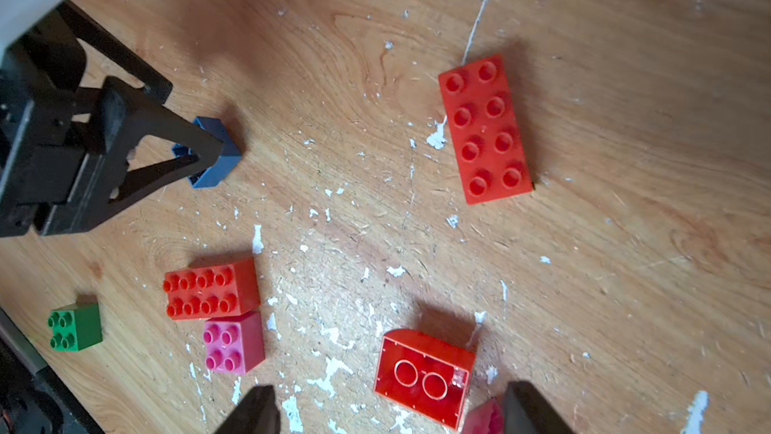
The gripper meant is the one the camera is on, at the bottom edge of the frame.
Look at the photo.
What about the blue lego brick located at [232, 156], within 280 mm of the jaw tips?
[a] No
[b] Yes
b
